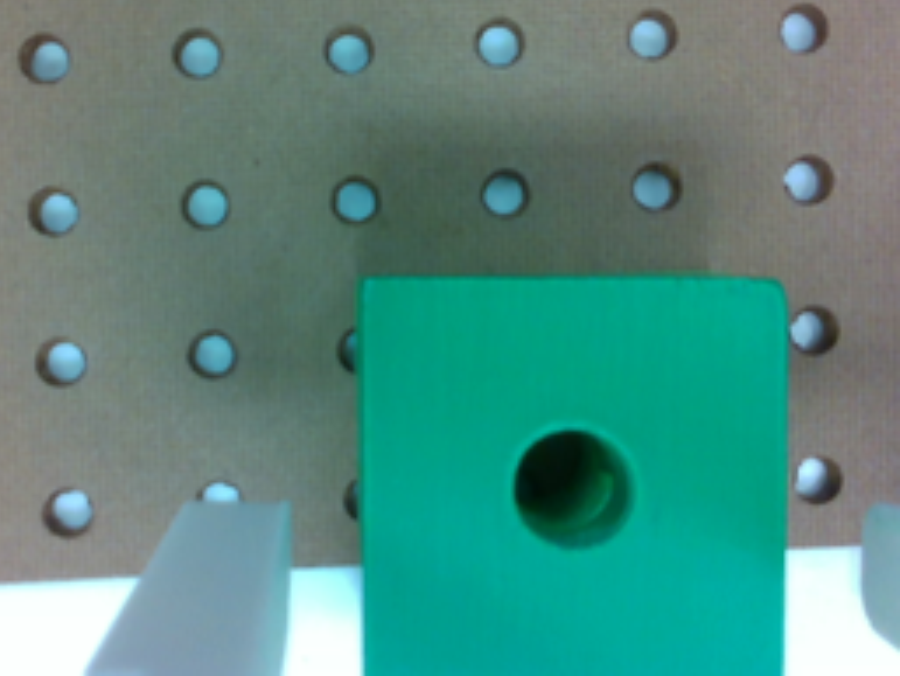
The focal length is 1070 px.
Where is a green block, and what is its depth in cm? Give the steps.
Location: (520, 404)
Opposite edges: (362, 476), (786, 476)
Span in pixels = 786 - 362 = 424 px
Real span: about 5.7 cm
Distance from the camera = focal length * real span / span in pixels = 1070 * 5.7 / 424 = 14.4 cm
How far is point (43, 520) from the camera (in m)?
0.175
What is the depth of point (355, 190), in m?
0.178
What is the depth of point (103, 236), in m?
0.175
